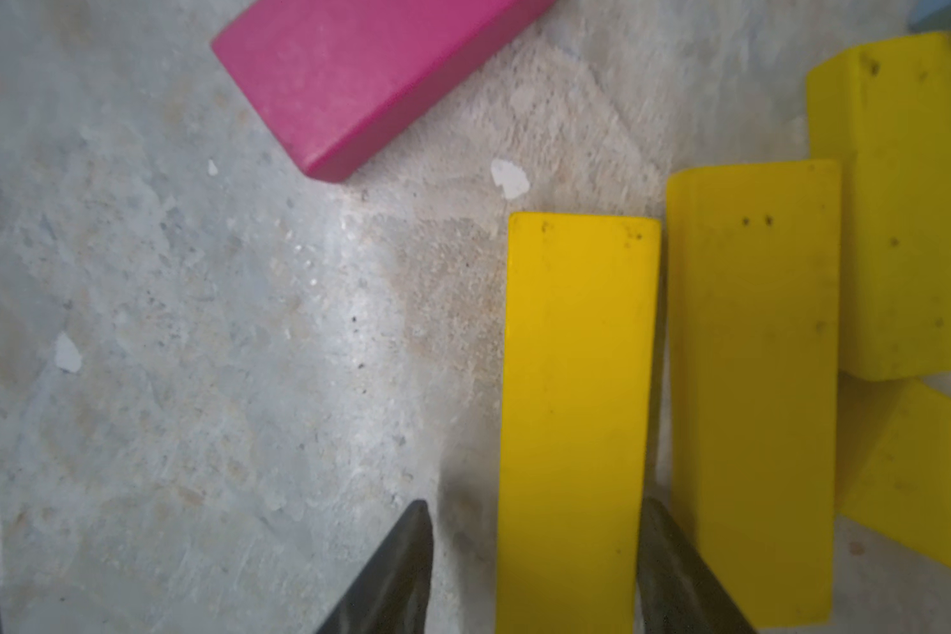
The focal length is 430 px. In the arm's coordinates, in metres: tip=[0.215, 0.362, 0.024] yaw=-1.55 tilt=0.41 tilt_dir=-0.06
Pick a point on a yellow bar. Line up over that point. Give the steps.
Yellow bar: at (944, 480)
Going straight down, the gripper lands at: (535, 518)
Error right in the image: about 0.084 m
Error up in the image: about 0.011 m
Image right, in the arm's axes = (cos(yaw), sin(yaw)) = (cos(-1.55), sin(-1.55)) = (0.021, -1.000)
Image up, in the arm's axes = (-sin(yaw), cos(yaw)) = (1.000, 0.021)
Move = error right * image right + error up * image up = 0.084 * (0.021, -1.000) + 0.011 * (1.000, 0.021) = (0.013, -0.084) m
New position = tip + move = (0.215, 0.362) + (0.013, -0.084) = (0.228, 0.278) m
Distance to move = sqrt(0.013^2 + (-0.084)^2) = 0.085 m
Lined up before moving (within 0.02 m)? 0.085 >= 0.02, so no
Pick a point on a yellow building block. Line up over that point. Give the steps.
Yellow building block: at (910, 102)
Going straight down, the gripper lands at: (535, 518)
Error right in the image: about 0.070 m
Error up in the image: about 0.082 m
Image right, in the arm's axes = (cos(yaw), sin(yaw)) = (cos(-1.55), sin(-1.55)) = (0.021, -1.000)
Image up, in the arm's axes = (-sin(yaw), cos(yaw)) = (1.000, 0.021)
Move = error right * image right + error up * image up = 0.070 * (0.021, -1.000) + 0.082 * (1.000, 0.021) = (0.083, -0.068) m
New position = tip + move = (0.215, 0.362) + (0.083, -0.068) = (0.298, 0.294) m
Distance to move = sqrt(0.083^2 + (-0.068)^2) = 0.107 m
Lined up before moving (within 0.02 m)? 0.107 >= 0.02, so no
